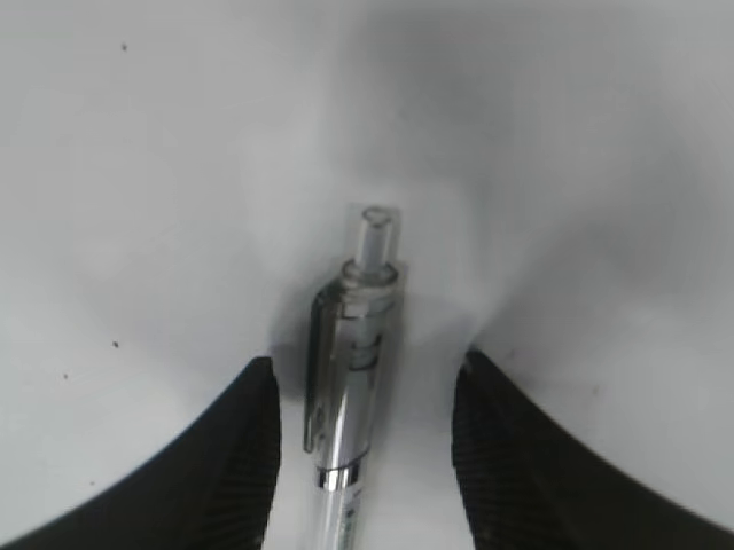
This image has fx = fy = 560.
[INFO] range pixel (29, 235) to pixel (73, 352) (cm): 2.8
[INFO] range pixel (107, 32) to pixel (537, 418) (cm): 9.5
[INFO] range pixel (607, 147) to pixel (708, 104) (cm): 1.6
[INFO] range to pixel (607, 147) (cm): 9.4
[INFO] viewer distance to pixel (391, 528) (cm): 13.8
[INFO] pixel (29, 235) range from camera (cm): 11.3
